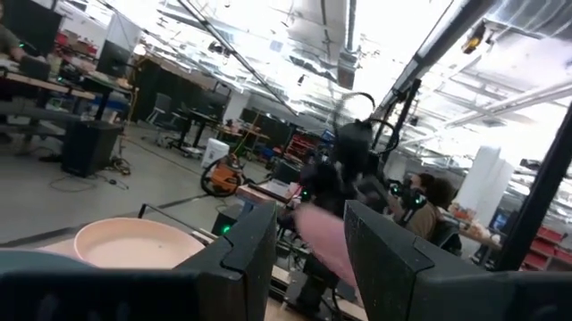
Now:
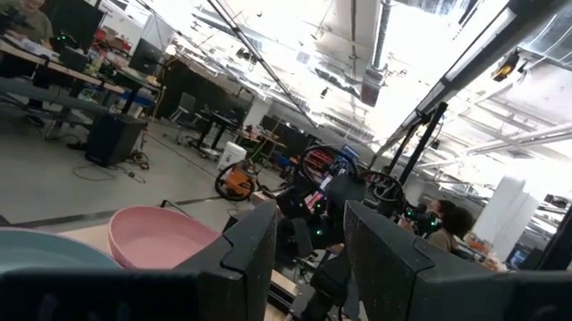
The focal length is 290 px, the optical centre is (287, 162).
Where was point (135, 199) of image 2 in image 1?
[119, 206]
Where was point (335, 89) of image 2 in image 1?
[312, 75]
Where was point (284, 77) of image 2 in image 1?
[260, 67]
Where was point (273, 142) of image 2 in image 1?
[256, 134]
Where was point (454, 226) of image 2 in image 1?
[435, 197]
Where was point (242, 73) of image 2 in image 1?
[216, 67]
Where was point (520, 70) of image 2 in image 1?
[488, 41]
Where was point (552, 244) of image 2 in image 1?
[525, 205]
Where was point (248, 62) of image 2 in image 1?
[222, 56]
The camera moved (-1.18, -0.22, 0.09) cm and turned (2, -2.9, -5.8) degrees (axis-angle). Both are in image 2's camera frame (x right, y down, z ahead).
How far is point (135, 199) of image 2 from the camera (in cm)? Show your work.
Same point in image 1: (119, 206)
Lens distortion: small
With the camera's turn undone = (119, 206) rotated by (-2, 2.9, 5.8) degrees = (133, 199)
Disparity in x = 133 - 135 = -2 px, too small to triangulate
Depth by eye: about 295.1 cm
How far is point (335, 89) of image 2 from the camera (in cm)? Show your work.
Same point in image 1: (312, 75)
Lens distortion: small
With the camera's turn undone = (312, 75) rotated by (-2, 2.9, 5.8) degrees = (335, 89)
Disparity in x = 335 - 335 = 0 px, too small to triangulate
Depth by eye: about 550.6 cm
